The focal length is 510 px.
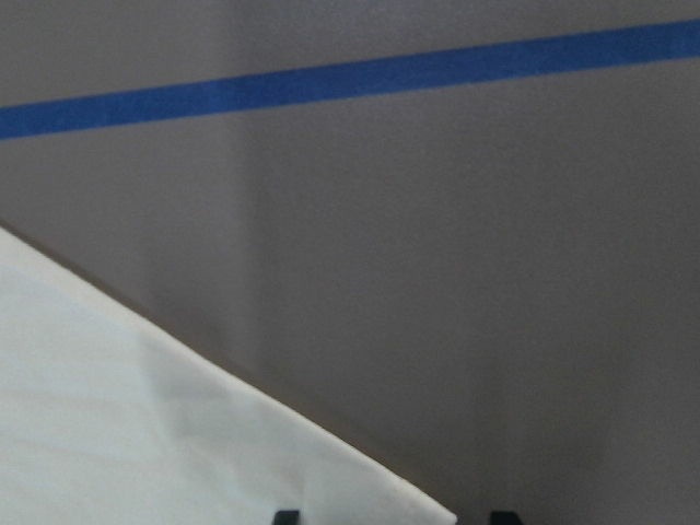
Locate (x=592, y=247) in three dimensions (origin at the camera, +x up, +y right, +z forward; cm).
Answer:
(0.4, 6.9, 14.5)

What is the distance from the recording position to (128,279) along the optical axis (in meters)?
0.160

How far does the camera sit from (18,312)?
0.532 ft

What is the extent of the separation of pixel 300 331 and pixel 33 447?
3.81 inches

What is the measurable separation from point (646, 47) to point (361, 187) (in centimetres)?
8.8

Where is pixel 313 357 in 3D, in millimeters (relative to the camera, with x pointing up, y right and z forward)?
(-30, -12, 155)

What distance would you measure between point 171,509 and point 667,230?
17.1 centimetres

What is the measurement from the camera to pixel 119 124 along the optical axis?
15.6 cm

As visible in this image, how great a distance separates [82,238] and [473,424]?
0.134 metres

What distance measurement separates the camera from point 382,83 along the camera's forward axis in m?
0.147

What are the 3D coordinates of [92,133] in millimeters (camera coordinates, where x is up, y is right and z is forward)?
(40, -81, 158)

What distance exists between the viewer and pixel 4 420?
0.540 feet

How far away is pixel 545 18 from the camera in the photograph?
0.464 feet

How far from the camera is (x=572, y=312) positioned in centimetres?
14.7

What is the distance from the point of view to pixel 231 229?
155 mm

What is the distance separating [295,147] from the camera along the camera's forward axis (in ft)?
0.496

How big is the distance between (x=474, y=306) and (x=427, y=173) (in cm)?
4.2

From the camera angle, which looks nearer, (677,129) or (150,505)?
(677,129)

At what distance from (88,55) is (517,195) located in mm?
137
